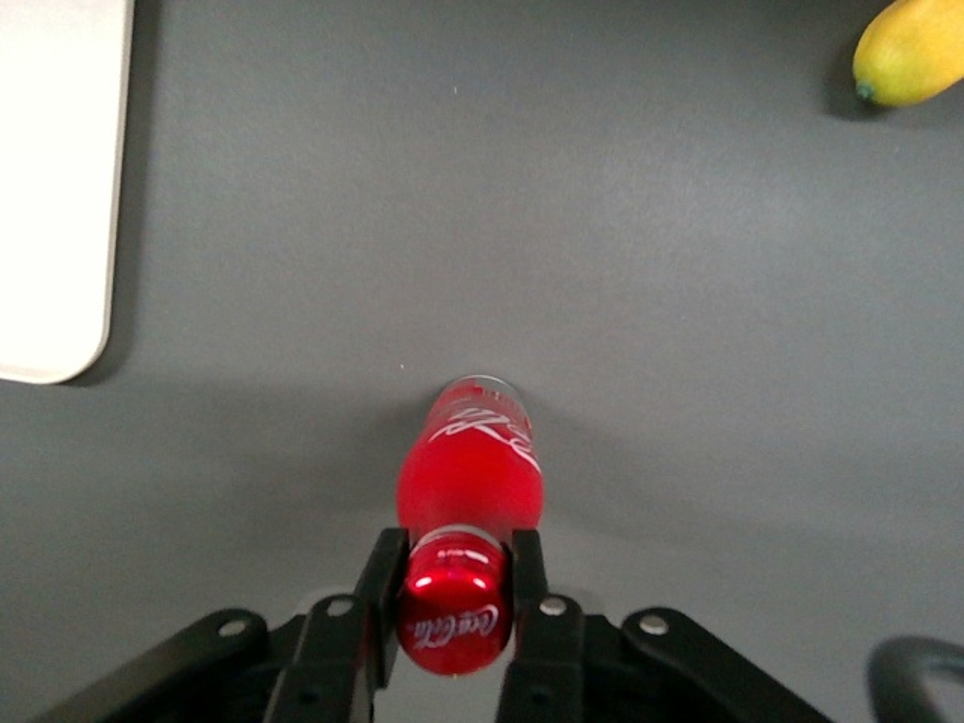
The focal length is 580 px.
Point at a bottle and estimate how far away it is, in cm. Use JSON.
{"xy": [470, 478], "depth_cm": 17.7}
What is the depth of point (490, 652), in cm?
13.0
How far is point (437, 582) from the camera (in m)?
0.129
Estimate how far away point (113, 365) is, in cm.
30.5
